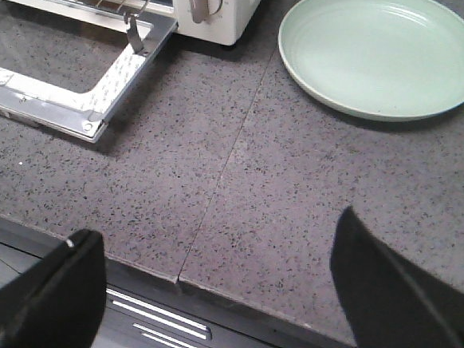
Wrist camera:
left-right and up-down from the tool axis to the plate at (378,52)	right 17.4 centimetres, up 1.8 centimetres
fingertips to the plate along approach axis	33.0 centimetres
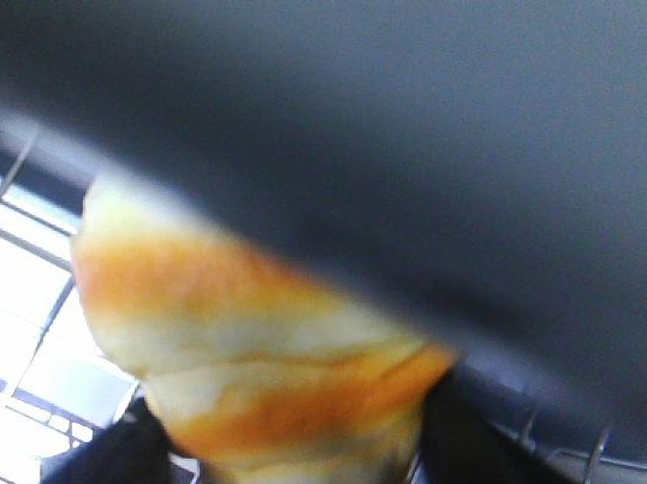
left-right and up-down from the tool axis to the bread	left 0.3 centimetres, up 2.9 centimetres
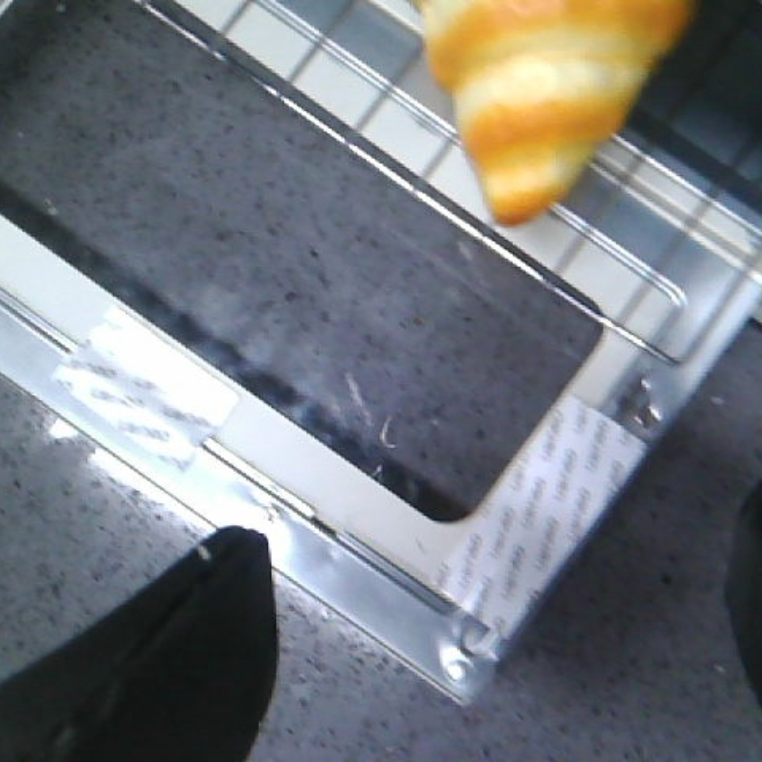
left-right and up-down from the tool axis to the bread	right 1.1 centimetres, up 6.9 centimetres
